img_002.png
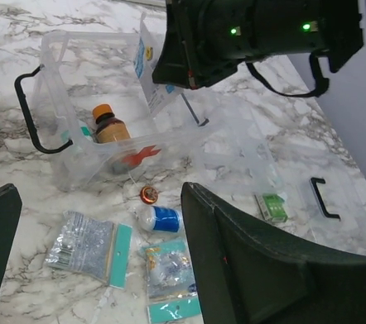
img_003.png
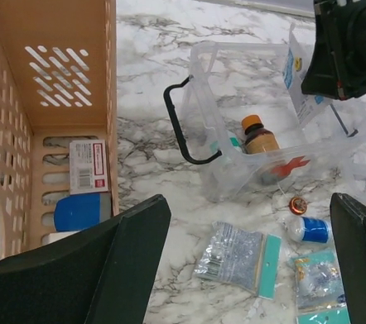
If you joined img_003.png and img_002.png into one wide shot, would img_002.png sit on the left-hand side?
no
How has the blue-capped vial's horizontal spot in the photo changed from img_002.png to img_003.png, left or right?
right
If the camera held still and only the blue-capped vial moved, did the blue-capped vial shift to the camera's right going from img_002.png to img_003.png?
yes
